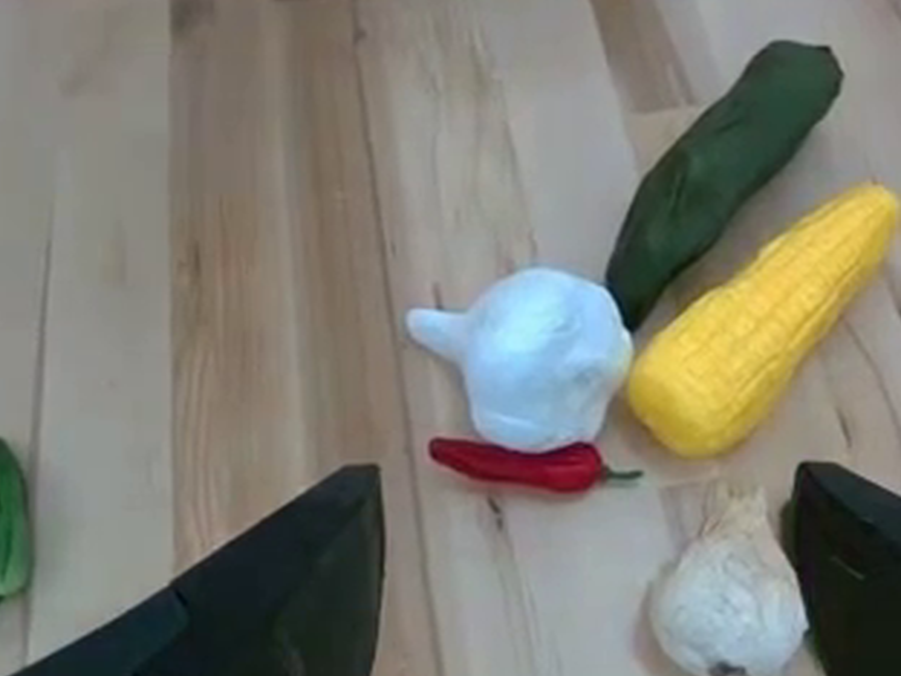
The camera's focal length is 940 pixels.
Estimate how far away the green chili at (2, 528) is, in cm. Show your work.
True size ≈ 5.5 cm
Opposite edges: (2, 437), (2, 608)
Size in pixels = 608 - 437 = 171 px
Distance from the camera = focal length × true size / size in pixels = 940 × 5.5 / 171 = 30.2 cm
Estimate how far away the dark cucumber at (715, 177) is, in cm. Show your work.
True size ≈ 3.2 cm
Opposite edges: (677, 142), (743, 202)
Size in pixels = √((743 - 677)² + (202 - 142)²) = 89 px
Distance from the camera = focal length × true size / size in pixels = 940 × 3.2 / 89 = 33.8 cm
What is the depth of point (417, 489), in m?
0.30
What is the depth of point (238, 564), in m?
0.08
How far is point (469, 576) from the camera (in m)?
0.29
